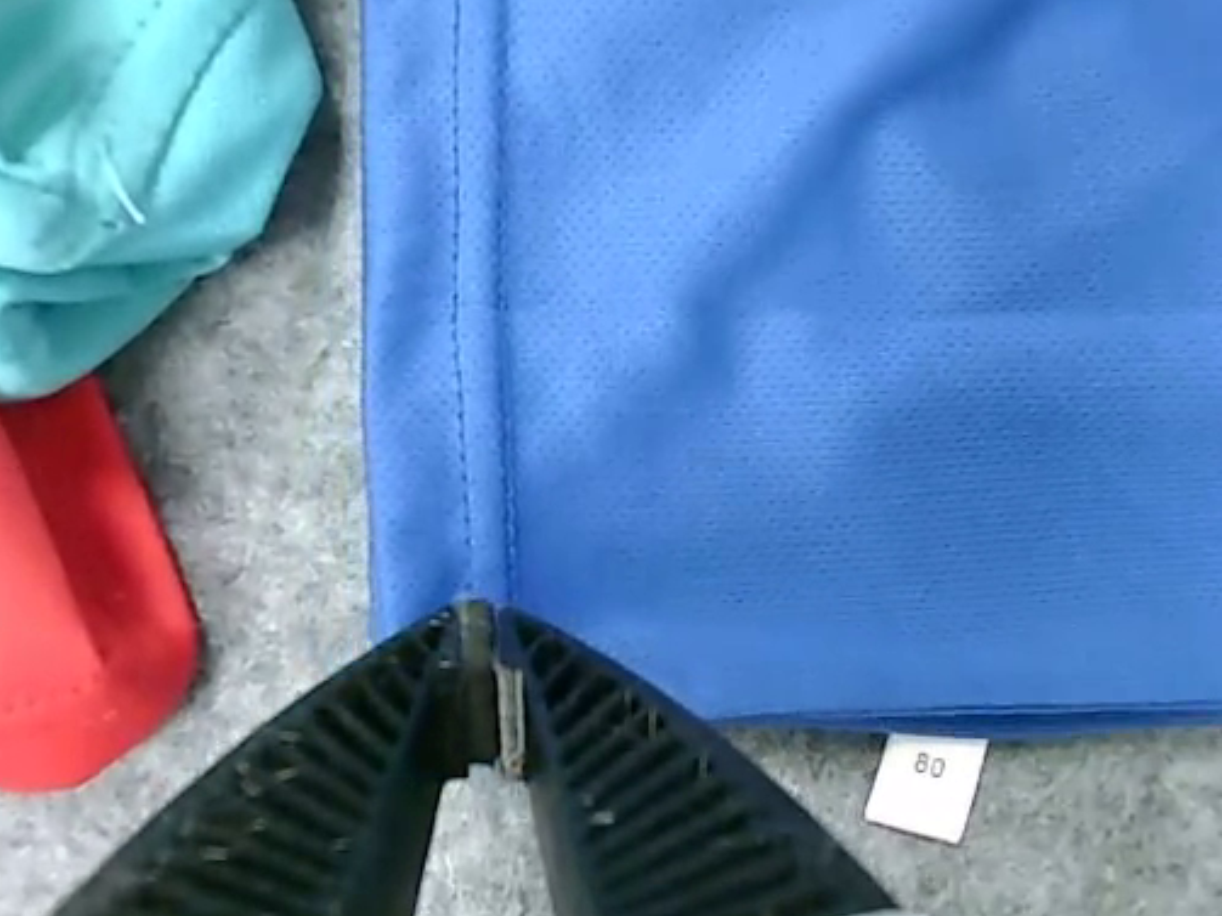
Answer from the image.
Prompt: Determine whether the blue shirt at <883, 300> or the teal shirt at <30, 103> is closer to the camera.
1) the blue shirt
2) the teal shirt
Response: 2

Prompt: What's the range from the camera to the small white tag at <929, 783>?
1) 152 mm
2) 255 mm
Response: 1

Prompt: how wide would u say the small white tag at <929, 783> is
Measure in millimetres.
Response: 14 mm

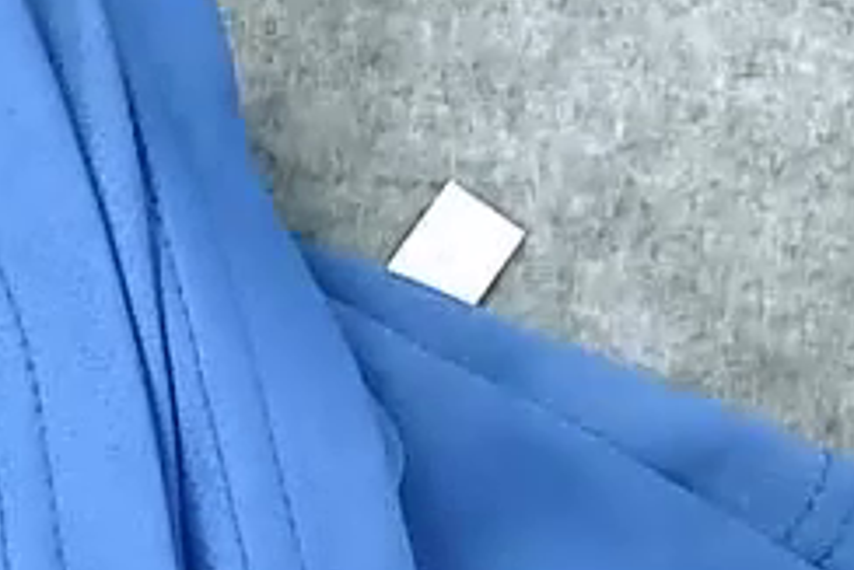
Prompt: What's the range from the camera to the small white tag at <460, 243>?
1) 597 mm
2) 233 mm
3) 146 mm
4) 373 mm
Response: 2

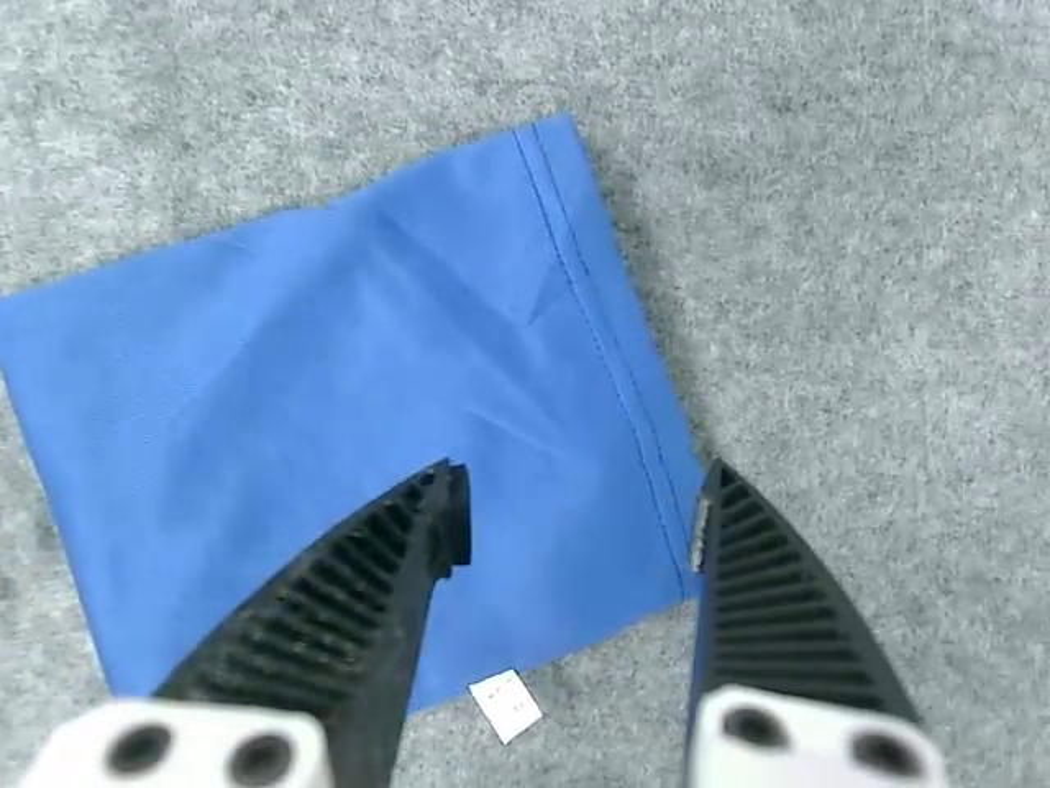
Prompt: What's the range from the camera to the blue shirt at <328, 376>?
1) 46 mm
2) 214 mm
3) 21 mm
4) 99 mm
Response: 2

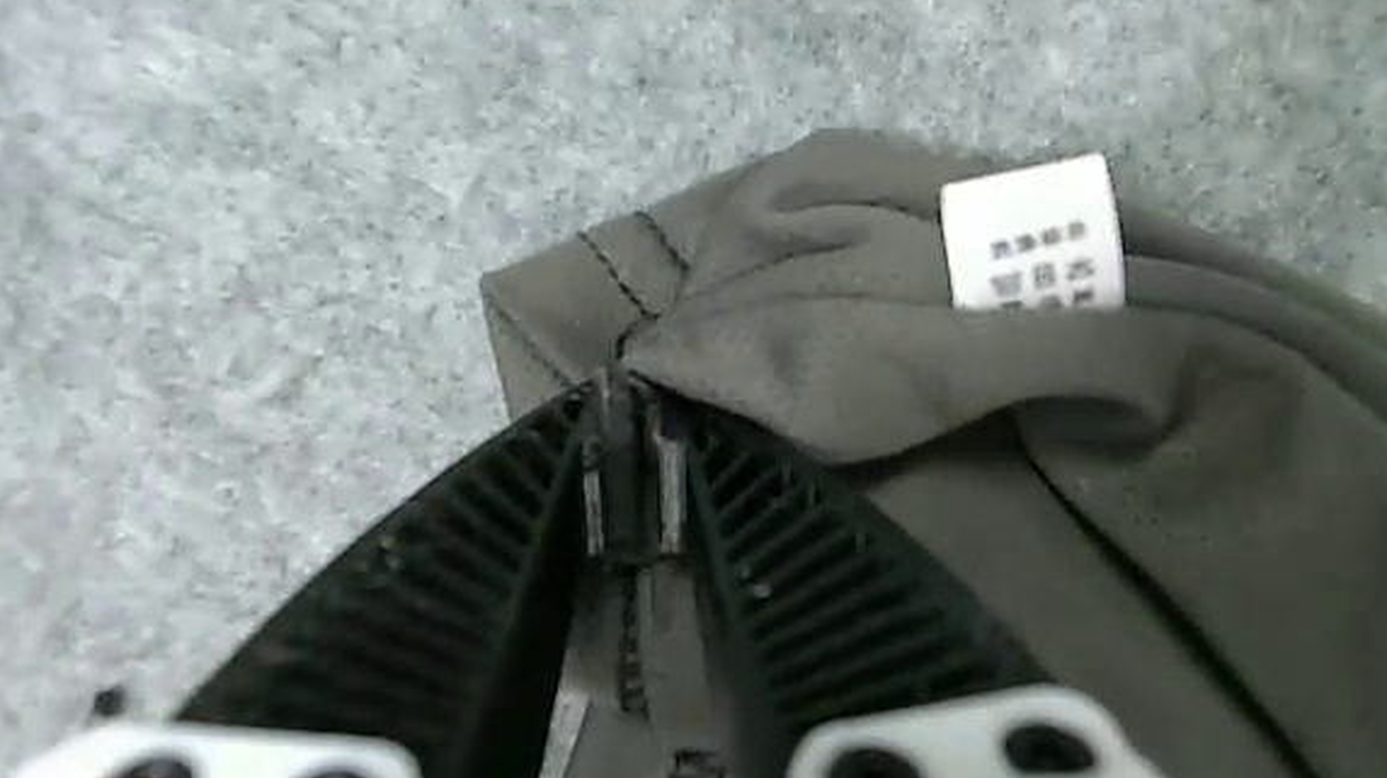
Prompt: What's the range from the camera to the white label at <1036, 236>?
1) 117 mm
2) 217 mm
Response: 1

